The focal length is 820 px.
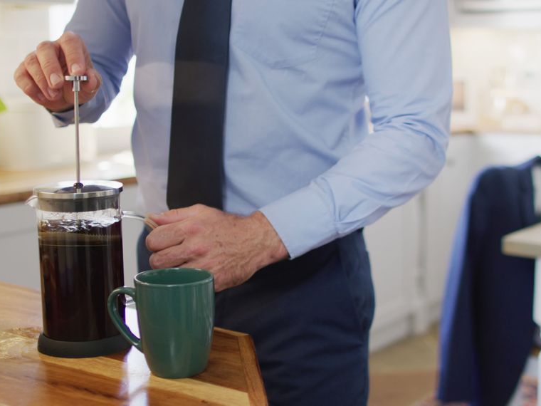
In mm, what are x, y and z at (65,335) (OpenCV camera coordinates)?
(-201, 130, 819)

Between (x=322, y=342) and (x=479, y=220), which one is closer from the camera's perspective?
(x=322, y=342)

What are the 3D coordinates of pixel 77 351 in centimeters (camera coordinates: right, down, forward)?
(-19, 15, 82)

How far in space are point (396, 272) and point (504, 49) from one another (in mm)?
1841

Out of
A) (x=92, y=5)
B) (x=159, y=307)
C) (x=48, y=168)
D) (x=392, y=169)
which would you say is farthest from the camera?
(x=48, y=168)

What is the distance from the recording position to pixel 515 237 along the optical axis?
6.22ft

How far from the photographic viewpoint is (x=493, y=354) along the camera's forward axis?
2.08 meters

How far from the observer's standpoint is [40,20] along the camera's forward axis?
2675 millimetres

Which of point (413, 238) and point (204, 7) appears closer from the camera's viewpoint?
point (204, 7)

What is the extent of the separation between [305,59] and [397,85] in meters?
0.14

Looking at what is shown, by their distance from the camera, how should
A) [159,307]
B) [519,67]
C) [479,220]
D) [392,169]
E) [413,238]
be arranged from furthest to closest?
[519,67] → [413,238] → [479,220] → [392,169] → [159,307]

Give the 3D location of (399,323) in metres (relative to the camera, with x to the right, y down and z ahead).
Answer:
(0.55, 0.51, 3.45)

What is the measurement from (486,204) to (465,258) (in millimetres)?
154

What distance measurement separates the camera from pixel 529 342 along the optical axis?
2.11m

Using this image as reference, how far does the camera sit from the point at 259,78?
111 cm

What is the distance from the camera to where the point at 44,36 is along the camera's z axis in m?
2.69

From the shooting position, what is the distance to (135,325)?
900 mm

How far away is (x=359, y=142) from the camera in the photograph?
1.21 m

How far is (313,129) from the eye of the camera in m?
1.14

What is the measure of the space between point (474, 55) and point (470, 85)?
352mm

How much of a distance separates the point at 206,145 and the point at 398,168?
0.27m

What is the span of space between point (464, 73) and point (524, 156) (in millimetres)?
795
